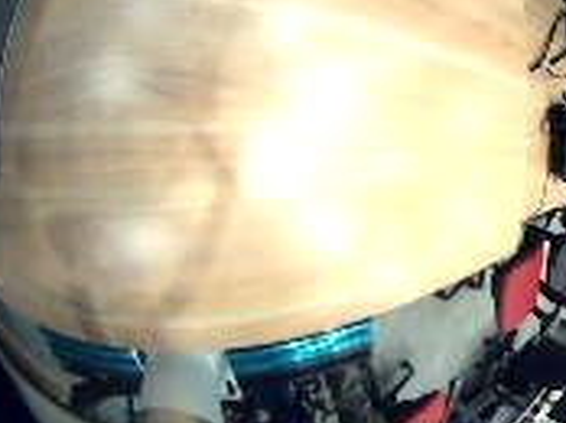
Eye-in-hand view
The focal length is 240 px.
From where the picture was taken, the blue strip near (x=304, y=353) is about 349 mm away.
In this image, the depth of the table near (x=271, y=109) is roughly 199 mm.
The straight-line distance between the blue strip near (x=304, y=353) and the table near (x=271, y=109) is 325 mm.
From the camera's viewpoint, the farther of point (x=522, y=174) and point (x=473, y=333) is point (x=473, y=333).
